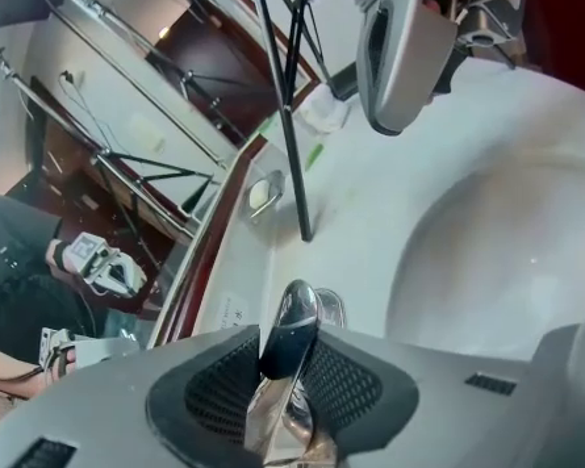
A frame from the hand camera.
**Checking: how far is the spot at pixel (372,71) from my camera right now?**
Estimated at 4.1 in.

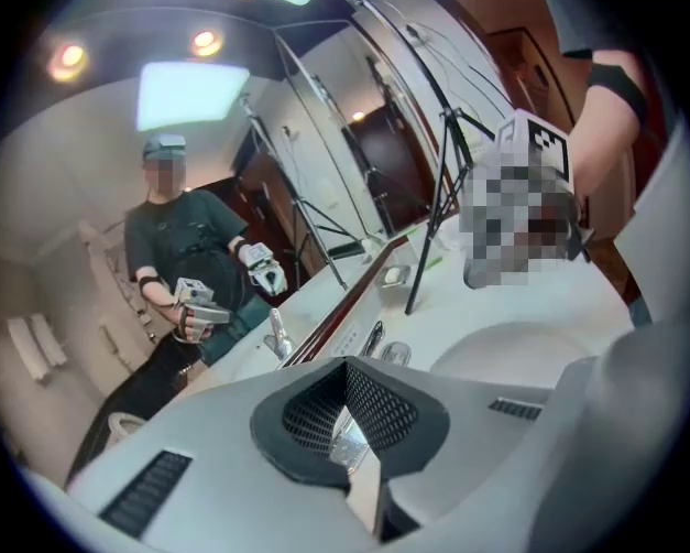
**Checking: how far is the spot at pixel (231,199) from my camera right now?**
Estimated at 51.3 in.

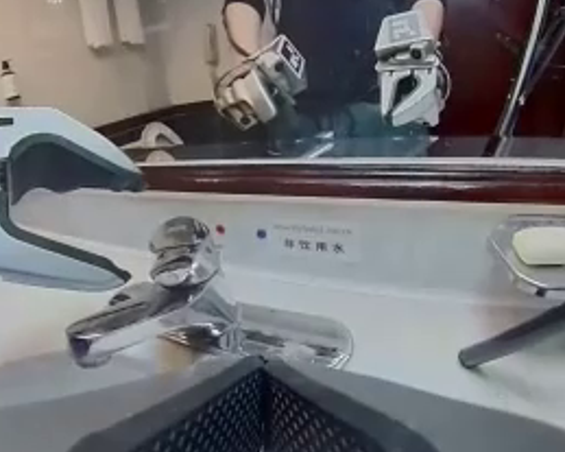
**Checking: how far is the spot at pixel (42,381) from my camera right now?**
Estimated at 10.1 in.

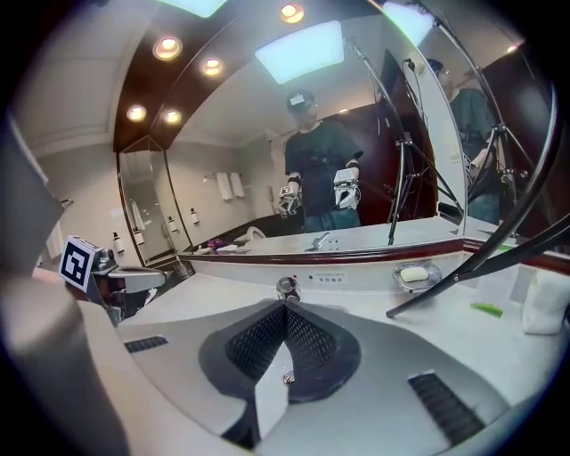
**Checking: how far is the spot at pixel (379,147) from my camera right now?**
Estimated at 40.7 in.

